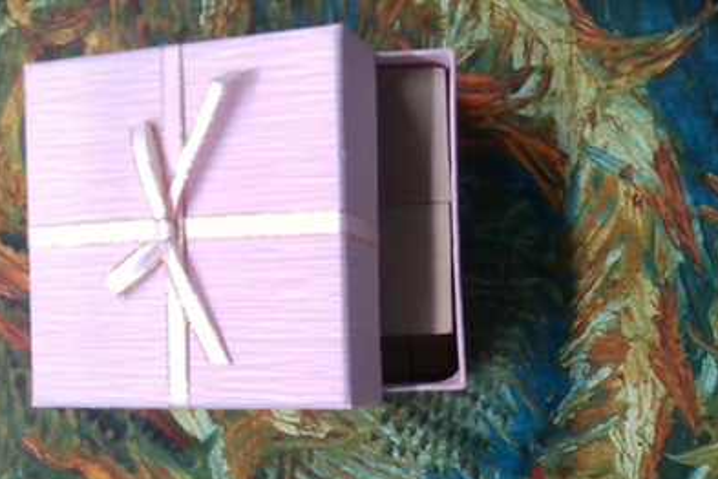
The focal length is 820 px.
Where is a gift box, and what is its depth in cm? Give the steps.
Position in the image: (243, 158)
Opposite edges: (30, 228), (456, 213)
Apparent size = sqrt((456 - 30)^2 + (228 - 213)^2) = 426 px
Actual size: about 18.5 cm
Distance from the camera = focal length * actual size / apparent size = 820 * 18.5 / 426 = 35.6 cm
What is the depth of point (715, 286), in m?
0.43
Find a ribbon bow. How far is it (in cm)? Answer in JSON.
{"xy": [158, 253], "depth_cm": 34.4}
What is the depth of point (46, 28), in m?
0.42
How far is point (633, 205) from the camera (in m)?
0.43
